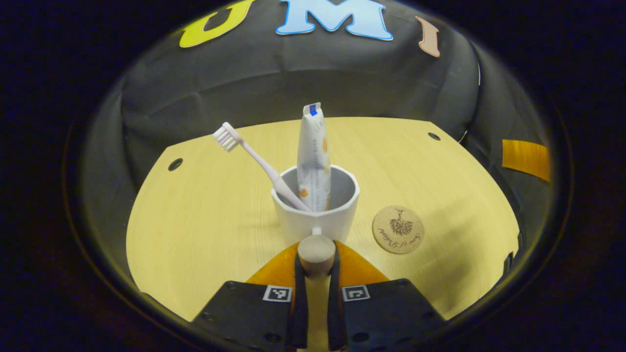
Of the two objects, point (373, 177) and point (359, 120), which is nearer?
point (373, 177)

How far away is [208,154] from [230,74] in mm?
336

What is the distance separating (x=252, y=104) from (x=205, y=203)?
42.5 centimetres

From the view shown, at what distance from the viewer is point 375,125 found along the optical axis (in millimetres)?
505

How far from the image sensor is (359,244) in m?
0.22

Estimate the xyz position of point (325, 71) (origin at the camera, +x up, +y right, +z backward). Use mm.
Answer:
(418, 38, -408)

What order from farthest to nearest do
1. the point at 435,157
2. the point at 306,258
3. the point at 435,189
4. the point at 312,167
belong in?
the point at 435,157
the point at 435,189
the point at 312,167
the point at 306,258

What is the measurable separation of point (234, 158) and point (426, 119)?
2.650ft

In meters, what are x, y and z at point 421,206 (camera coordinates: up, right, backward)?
(-0.060, 0.219, -0.262)

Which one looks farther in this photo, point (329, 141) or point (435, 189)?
point (329, 141)

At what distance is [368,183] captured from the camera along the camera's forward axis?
310 mm

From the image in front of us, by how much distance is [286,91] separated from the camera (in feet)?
1.50

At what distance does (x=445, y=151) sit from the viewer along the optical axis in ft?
1.35

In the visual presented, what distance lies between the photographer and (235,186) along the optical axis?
12.29 inches

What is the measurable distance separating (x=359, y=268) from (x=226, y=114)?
0.66 m

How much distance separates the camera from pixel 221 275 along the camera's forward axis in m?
0.17

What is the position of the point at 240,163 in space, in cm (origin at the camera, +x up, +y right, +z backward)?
(5.0, -18.9, -36.8)

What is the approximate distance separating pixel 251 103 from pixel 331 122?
1.011 ft

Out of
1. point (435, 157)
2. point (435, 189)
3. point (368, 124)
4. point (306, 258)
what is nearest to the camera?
point (306, 258)

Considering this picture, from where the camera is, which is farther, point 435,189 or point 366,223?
point 435,189

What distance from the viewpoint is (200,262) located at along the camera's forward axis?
181 mm

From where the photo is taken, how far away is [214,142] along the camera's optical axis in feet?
1.51

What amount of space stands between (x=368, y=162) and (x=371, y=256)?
0.800 ft
